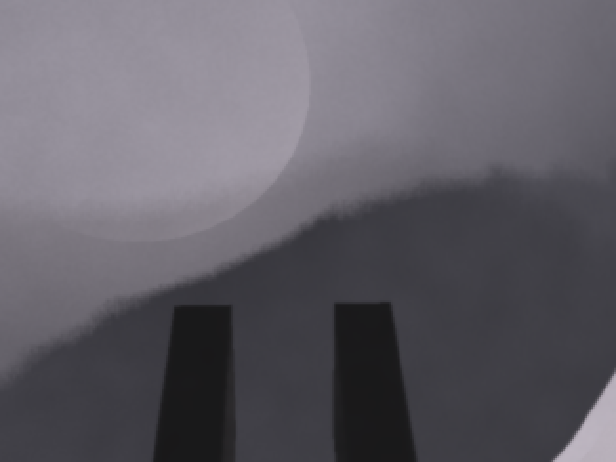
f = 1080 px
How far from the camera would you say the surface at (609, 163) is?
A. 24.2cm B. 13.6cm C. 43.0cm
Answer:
B.
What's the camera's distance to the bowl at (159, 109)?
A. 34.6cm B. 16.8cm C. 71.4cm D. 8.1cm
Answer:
B.
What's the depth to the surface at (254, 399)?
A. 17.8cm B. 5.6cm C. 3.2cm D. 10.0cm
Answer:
A.
